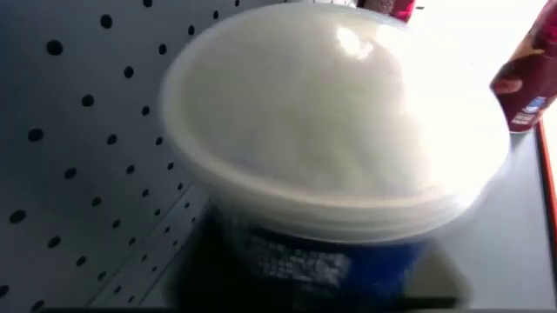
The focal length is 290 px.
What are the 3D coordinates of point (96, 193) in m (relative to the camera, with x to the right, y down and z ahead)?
(-0.099, 0.018, 0.155)

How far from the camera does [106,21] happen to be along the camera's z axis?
13.1 cm

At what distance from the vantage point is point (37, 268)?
140 mm

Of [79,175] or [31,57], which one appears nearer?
[31,57]

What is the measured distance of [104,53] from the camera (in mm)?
133

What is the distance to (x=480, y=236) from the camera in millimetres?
255

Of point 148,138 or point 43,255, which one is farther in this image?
point 148,138

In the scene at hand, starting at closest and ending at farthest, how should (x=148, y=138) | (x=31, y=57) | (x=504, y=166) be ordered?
(x=31, y=57)
(x=148, y=138)
(x=504, y=166)

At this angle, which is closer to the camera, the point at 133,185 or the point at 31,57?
the point at 31,57

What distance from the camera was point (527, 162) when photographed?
0.31 metres

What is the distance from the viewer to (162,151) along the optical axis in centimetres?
19.0

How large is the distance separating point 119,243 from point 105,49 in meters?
0.12

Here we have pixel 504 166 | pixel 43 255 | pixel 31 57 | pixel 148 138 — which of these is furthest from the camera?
pixel 504 166

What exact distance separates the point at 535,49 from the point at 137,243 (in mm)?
407

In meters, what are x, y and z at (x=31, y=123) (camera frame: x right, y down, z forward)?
(-0.101, -0.015, 0.116)

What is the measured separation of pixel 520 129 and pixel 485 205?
134 millimetres

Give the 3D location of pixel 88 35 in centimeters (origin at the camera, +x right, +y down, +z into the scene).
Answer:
(-8.4, -5.6, 12.5)

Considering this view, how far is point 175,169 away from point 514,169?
13.49 inches

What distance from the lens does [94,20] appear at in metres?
0.12

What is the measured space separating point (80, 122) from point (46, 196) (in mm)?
38

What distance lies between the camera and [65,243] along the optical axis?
0.15 meters

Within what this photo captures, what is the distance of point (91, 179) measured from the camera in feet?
0.49

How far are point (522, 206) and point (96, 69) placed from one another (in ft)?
1.19
